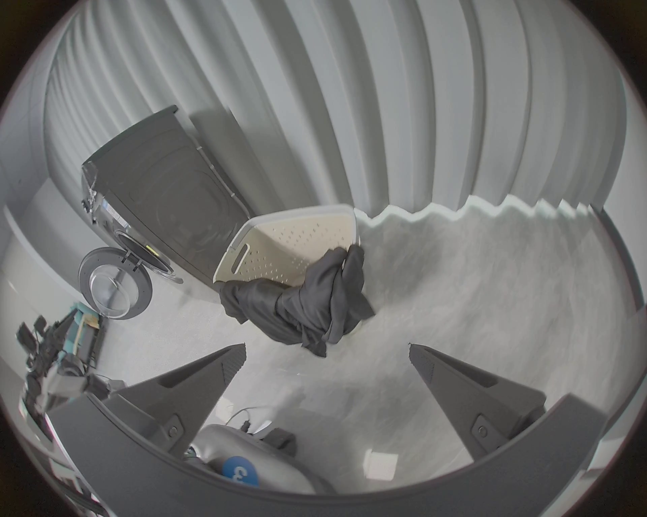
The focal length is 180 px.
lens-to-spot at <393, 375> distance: 0.443 m
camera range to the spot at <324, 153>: 0.630 m
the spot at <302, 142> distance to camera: 0.622 m
